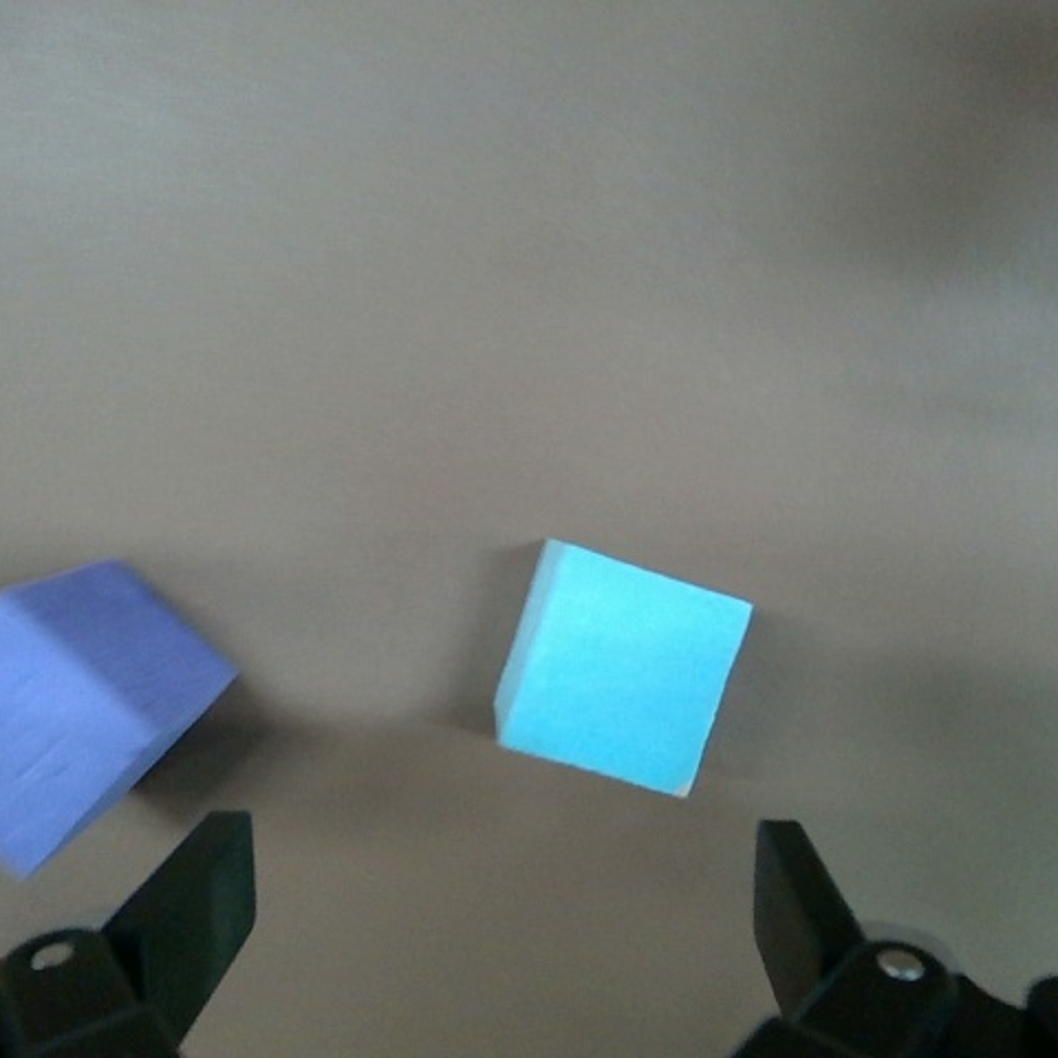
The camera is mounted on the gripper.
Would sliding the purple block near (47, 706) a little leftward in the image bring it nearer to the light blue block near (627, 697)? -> no
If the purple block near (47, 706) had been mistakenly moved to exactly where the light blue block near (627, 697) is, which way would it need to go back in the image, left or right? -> left
